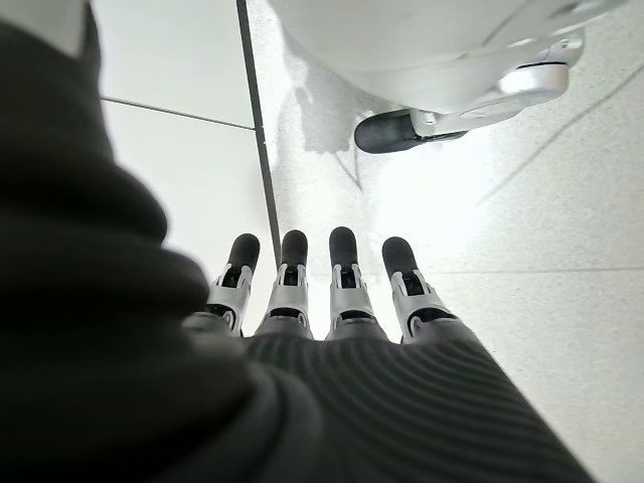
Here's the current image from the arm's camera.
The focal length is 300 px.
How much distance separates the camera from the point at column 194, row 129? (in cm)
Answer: 33.7 centimeters.
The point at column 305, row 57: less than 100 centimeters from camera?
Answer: Yes.
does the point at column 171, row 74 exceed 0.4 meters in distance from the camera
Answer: No.
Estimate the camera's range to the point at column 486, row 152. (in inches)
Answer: 18.9 inches.
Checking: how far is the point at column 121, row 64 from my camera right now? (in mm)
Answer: 249 millimeters.
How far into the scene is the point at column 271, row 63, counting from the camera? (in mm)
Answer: 522 millimeters.
